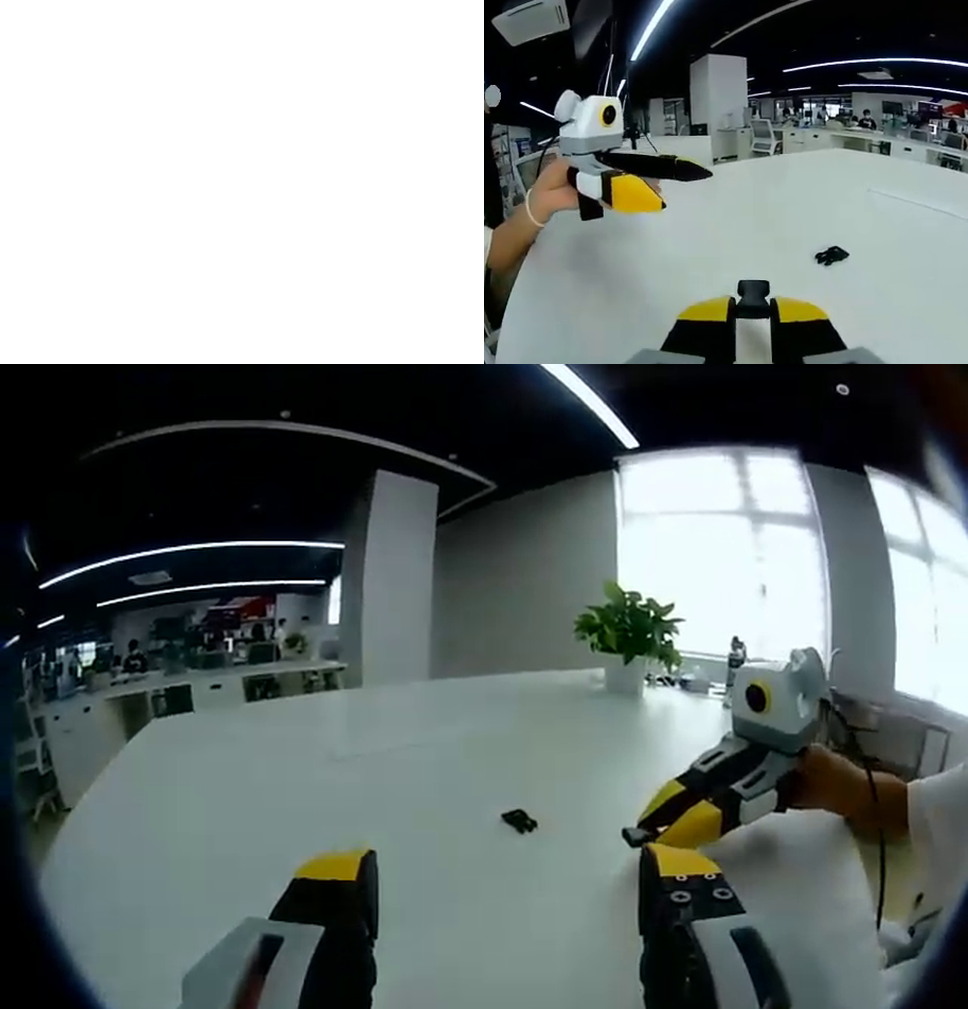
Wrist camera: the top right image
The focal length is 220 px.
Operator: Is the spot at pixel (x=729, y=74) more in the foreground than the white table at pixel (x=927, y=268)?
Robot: No.
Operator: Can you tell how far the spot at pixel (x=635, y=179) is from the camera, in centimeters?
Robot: 15.9 cm.
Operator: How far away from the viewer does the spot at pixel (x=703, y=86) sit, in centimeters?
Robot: 499.3 cm.
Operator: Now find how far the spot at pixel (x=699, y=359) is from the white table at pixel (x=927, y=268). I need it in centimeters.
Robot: 22.6 cm.
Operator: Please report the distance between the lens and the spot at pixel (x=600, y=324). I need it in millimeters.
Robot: 130 mm.
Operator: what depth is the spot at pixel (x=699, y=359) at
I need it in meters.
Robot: 0.054 m.
